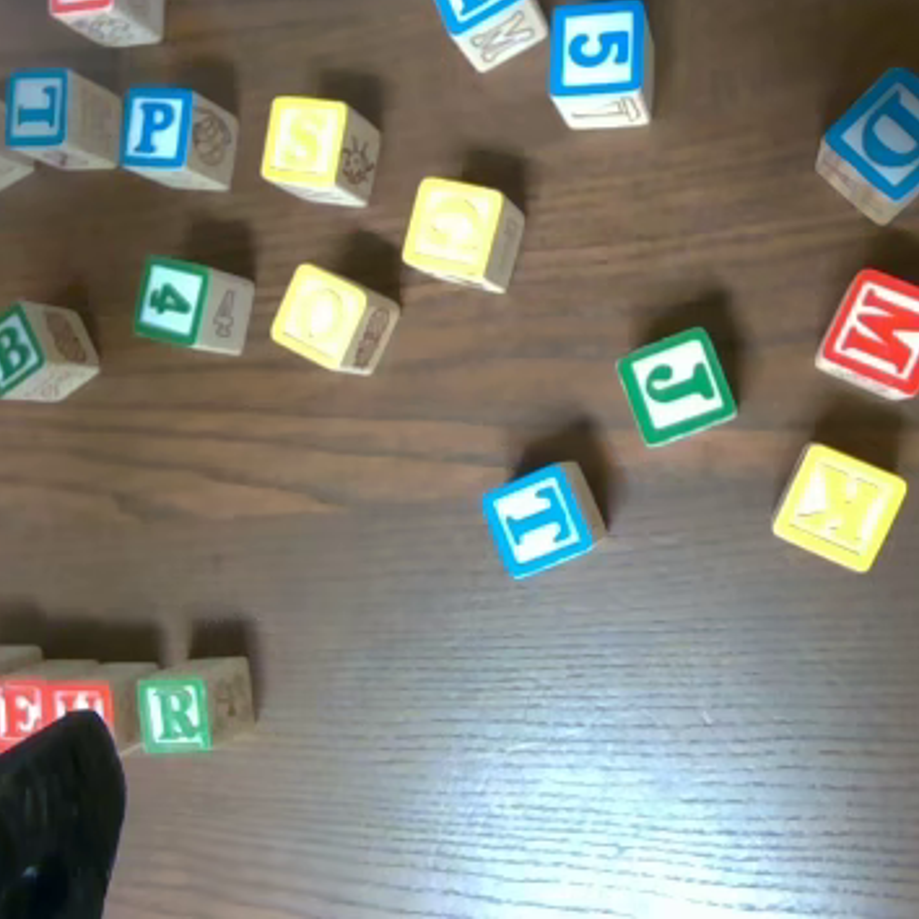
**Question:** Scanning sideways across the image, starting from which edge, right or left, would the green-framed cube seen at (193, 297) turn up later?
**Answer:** right

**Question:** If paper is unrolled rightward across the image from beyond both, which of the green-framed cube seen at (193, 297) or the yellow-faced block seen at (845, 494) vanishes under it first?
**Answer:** the green-framed cube

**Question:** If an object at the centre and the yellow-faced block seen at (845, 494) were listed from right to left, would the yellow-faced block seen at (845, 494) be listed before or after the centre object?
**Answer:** before

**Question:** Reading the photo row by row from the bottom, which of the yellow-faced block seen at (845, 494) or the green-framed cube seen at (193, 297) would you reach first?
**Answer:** the yellow-faced block

